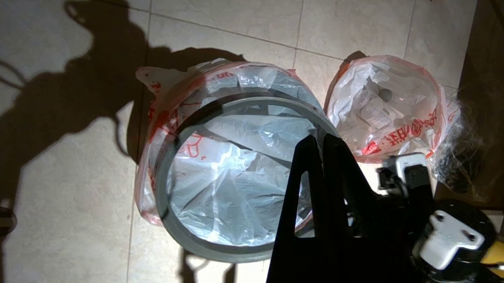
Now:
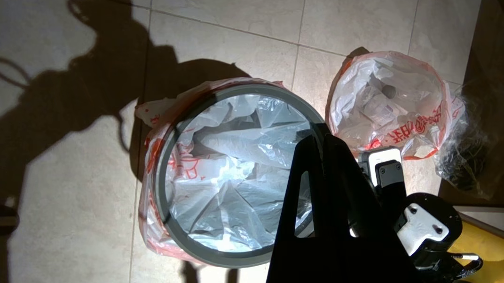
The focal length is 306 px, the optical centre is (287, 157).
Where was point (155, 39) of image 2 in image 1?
[153, 41]
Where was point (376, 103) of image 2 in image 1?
[373, 106]
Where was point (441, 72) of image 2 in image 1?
[437, 76]
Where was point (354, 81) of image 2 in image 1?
[351, 85]
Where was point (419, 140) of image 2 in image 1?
[415, 143]
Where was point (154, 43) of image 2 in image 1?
[151, 45]
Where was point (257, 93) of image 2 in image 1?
moved
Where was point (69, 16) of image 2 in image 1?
[67, 18]
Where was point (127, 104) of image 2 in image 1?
[124, 105]
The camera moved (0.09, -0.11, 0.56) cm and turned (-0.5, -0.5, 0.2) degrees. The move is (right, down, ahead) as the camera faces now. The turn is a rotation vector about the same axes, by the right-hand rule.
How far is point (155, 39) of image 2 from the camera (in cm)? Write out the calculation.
Match in image 1: (153, 41)
Lens distortion: small
Without the rotation = (153, 41) rotated by (0.5, 0.5, -0.2) degrees = (155, 39)
Parallax in x = 155 - 155 = 0 px, too small to triangulate
Depth ≈ 61.2 cm
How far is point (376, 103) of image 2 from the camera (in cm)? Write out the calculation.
Match in image 1: (373, 106)
Lens distortion: small
Without the rotation = (373, 106) rotated by (0.5, 0.5, -0.2) degrees = (376, 103)
Parallax in x = 376 - 376 = 0 px, too small to triangulate
Depth ≈ 71.8 cm
